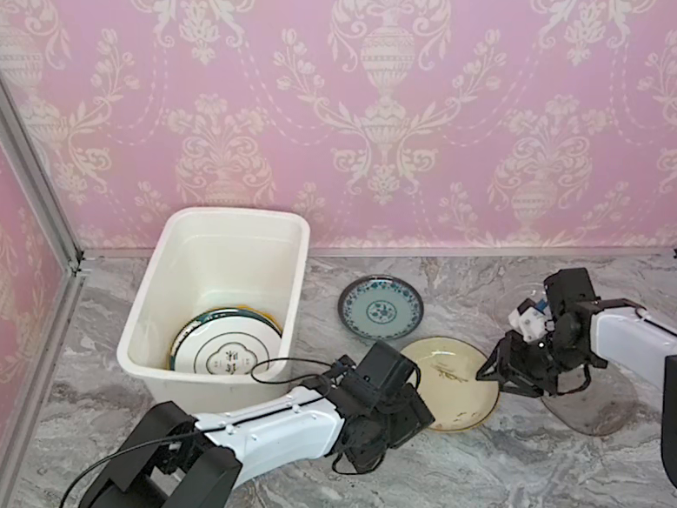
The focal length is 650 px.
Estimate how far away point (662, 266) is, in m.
1.225
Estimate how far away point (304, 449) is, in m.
0.650
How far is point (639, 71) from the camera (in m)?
0.984
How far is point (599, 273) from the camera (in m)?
1.208
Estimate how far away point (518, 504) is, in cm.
91.9
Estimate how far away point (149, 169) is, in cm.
112.5
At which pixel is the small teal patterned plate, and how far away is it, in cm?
(375, 306), 115.1 cm
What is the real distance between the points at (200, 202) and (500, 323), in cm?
58.1
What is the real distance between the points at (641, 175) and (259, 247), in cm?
67.9
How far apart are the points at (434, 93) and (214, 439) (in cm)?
70.0
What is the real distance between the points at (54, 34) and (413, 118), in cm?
55.4
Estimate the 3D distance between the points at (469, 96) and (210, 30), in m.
0.405
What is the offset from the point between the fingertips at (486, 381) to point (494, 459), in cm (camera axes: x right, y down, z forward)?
0.1, 11.2, -5.2
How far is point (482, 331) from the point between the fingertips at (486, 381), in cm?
12.6
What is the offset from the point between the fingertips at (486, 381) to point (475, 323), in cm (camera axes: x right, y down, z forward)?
0.5, -9.1, 10.8
